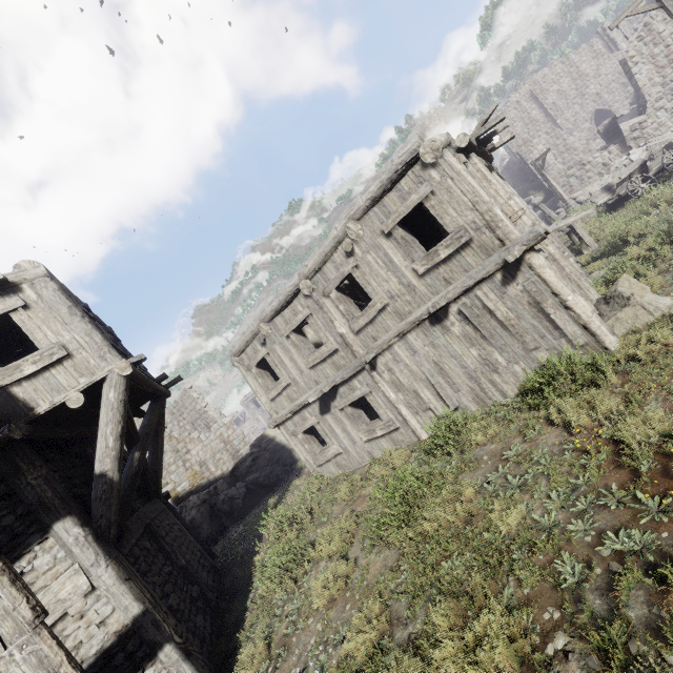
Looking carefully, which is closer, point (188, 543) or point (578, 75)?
point (188, 543)

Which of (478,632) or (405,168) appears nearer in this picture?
(478,632)

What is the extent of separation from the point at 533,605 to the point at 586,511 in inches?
48.6

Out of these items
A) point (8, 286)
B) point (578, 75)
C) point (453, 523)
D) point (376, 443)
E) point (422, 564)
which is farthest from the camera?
point (578, 75)

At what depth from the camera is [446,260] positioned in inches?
285

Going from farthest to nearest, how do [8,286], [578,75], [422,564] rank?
[578,75], [8,286], [422,564]

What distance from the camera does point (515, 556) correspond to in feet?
13.3

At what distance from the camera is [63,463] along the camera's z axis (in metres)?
7.30

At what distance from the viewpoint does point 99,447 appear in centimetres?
650

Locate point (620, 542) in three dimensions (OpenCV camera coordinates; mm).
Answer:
(2884, 2085, 3412)

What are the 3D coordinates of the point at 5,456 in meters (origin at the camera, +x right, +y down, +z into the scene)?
(-5.79, 2.11, 5.89)

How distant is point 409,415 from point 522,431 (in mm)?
3116

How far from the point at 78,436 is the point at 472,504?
9100mm

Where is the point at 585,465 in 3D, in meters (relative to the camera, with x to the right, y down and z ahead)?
(3.40, 1.76, 4.59)

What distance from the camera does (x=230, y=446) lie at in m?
23.2

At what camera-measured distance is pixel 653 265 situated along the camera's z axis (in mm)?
8203

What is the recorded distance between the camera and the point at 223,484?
695 inches

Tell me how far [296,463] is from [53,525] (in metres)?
12.1

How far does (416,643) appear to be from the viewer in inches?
156

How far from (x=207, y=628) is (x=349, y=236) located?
9198 millimetres

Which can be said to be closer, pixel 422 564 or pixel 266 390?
pixel 422 564

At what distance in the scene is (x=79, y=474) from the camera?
7527 millimetres

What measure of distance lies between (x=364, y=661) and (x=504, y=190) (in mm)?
9308
